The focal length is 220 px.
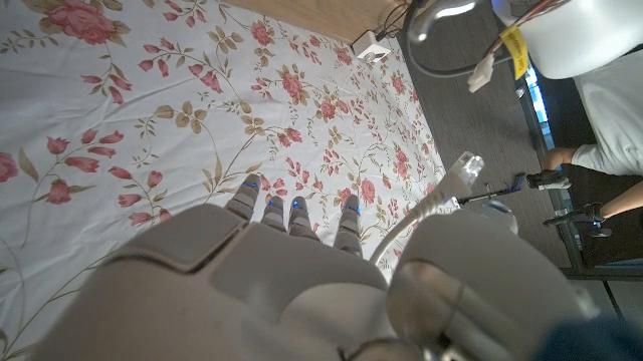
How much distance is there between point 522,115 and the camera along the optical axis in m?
1.597

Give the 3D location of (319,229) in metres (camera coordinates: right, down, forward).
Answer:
(-0.012, 0.082, 0.484)

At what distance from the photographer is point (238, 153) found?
40.4cm

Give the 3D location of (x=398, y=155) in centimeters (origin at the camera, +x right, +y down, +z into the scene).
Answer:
(25.2, -10.4, 77.3)

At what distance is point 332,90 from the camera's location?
2.047 ft

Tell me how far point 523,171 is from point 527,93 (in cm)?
50.6

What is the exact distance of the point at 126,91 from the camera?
316mm

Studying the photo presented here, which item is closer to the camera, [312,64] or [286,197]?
[286,197]

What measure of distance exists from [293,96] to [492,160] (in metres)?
1.811

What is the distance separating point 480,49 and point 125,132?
2.161 meters

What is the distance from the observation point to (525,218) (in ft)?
5.483

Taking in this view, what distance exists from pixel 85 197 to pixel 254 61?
1.163ft

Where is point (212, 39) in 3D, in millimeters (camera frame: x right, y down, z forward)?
(-212, -258, 419)

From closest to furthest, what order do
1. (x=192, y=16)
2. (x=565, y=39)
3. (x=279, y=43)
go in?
(x=565, y=39) → (x=192, y=16) → (x=279, y=43)

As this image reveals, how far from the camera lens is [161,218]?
313 millimetres

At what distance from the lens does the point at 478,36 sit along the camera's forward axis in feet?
5.438

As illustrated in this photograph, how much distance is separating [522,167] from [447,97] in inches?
28.61

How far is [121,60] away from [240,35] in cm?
22.1

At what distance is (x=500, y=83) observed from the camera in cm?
163.2

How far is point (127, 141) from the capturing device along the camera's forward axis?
306mm

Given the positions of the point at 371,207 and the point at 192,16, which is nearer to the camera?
the point at 192,16

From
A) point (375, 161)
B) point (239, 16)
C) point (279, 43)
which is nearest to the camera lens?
point (239, 16)

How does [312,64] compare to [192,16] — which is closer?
[192,16]
